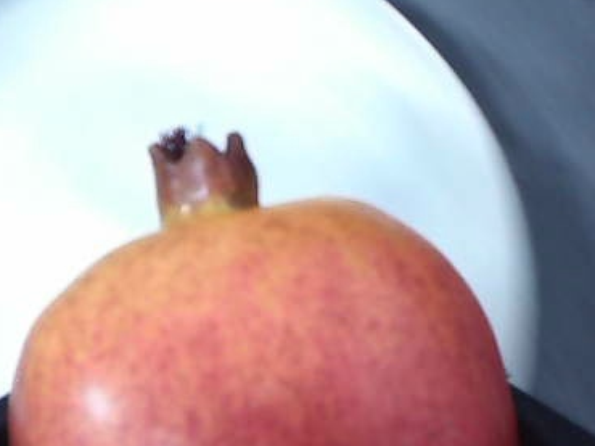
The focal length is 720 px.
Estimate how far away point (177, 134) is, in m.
0.107
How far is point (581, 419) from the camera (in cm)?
19.9
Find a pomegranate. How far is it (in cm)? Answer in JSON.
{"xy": [264, 416], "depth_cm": 8.2}
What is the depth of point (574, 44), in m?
0.213
